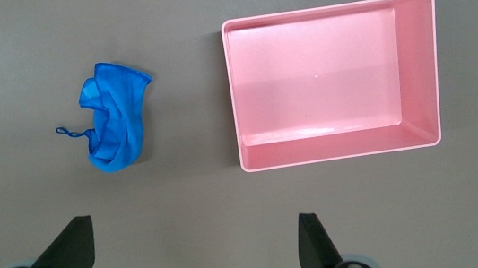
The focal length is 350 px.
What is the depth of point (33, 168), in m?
0.659
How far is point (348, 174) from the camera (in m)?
0.656
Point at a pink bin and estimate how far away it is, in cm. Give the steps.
Position in the image: (335, 82)
Edges: (232, 97), (436, 67)
Apparent span = sqrt((436 - 232)**2 + (97 - 67)**2) = 206 px
Real span ~ 33.2 cm
Distance = focal length * real span / apparent span = 350 * 33.2 / 206 = 56.4 cm
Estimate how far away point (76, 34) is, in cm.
61.9
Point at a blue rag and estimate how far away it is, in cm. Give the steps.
Position in the image: (114, 92)
Edges: (89, 156), (140, 72)
Apparent span = sqrt((140 - 89)**2 + (156 - 72)**2) = 98 px
Real span ~ 17.6 cm
Distance = focal length * real span / apparent span = 350 * 17.6 / 98 = 62.9 cm
